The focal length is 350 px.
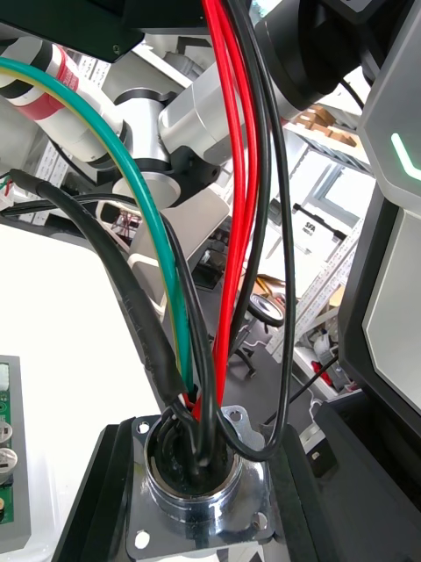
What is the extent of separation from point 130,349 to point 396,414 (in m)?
0.574

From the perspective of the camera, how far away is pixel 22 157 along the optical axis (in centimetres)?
246.3

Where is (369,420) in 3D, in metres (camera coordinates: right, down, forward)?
(0.117, 0.102, 0.247)

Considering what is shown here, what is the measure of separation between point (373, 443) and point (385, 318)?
0.364ft

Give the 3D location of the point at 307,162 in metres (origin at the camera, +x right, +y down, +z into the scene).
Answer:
(1.053, -1.242, 3.618)

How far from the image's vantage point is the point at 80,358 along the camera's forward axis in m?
0.596

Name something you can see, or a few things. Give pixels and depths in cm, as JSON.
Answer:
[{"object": "socket", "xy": [198, 479], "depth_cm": 8.6}]

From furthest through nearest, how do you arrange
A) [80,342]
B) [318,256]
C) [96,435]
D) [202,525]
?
[318,256] > [80,342] > [96,435] > [202,525]

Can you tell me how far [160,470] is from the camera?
0.291 feet

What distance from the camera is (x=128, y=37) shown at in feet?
0.504

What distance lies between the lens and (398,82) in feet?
0.534

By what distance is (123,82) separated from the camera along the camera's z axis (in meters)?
2.528

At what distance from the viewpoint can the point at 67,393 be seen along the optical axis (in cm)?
51.7

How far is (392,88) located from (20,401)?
1.132 ft

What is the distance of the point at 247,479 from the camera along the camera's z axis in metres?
0.091

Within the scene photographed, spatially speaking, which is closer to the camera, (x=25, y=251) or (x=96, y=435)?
(x=96, y=435)

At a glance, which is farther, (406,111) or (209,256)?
(209,256)

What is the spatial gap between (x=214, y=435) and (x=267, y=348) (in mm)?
3036
